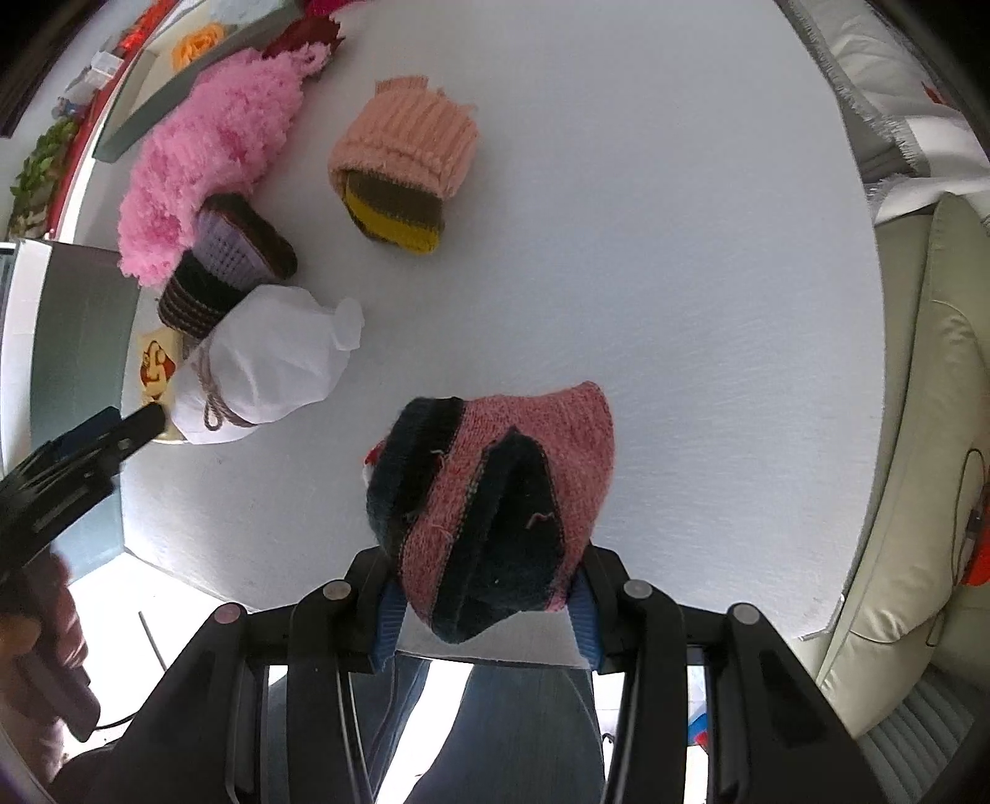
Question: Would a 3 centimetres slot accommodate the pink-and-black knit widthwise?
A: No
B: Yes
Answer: A

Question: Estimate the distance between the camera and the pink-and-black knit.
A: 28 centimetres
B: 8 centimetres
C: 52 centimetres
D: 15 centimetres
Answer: B

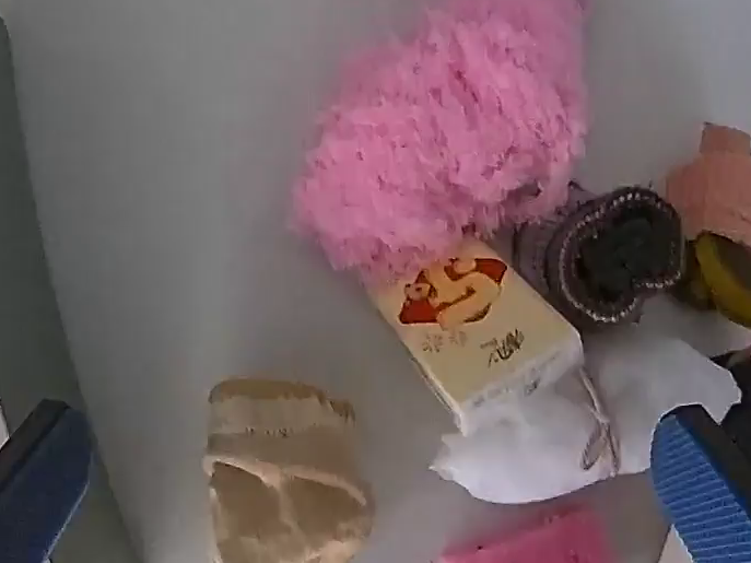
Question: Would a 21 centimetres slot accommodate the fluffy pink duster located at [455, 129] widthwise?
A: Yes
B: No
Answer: A

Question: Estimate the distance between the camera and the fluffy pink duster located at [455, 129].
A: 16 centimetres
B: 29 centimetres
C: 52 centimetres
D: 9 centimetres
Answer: B

